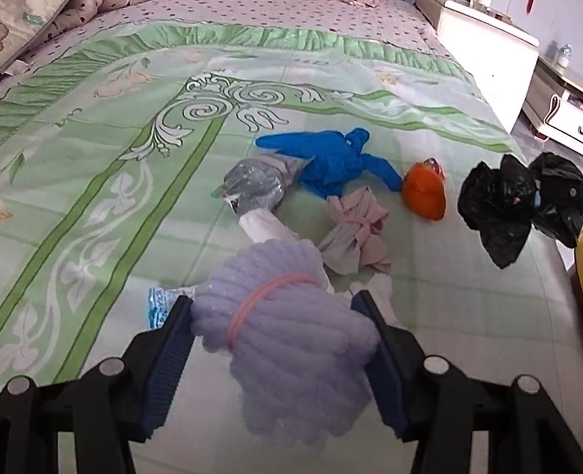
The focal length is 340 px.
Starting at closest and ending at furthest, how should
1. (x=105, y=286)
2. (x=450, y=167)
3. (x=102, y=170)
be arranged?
(x=105, y=286), (x=102, y=170), (x=450, y=167)

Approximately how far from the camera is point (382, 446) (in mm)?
177

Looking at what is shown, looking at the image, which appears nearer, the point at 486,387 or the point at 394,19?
the point at 486,387

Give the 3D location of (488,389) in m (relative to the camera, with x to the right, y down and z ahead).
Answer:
(0.052, 0.040, 0.070)

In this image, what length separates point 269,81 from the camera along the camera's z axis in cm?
50.3

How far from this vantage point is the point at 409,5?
1.396 m

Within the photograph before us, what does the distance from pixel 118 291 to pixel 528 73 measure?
4.970 ft

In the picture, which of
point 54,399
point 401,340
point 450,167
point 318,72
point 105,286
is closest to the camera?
point 54,399

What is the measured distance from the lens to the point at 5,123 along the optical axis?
14.28 inches

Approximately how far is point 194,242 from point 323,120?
0.832 feet

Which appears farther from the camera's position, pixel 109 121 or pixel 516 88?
pixel 516 88

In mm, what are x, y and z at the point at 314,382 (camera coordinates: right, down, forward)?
(7, 39, 85)

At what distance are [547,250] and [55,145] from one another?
24.14 inches

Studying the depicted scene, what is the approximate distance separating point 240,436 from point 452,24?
1368mm

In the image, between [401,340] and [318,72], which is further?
[318,72]

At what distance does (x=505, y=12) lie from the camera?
5.250 ft

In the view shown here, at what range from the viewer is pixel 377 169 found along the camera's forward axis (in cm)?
33.6

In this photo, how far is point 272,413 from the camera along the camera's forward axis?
0.270ft

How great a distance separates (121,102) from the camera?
16.80 inches

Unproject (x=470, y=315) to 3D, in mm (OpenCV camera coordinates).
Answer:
(149, 67, 246)

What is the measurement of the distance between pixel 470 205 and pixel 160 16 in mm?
1002

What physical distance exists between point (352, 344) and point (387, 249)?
21.0 cm

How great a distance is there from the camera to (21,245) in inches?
9.33
